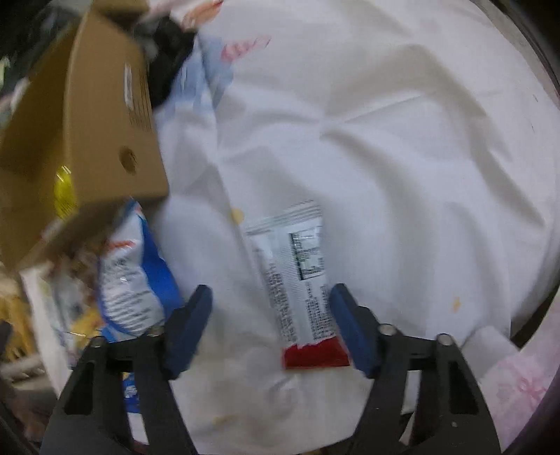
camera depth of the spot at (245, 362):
12.8 cm.
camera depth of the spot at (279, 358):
12.4 cm.
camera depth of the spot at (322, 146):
12.6 cm.
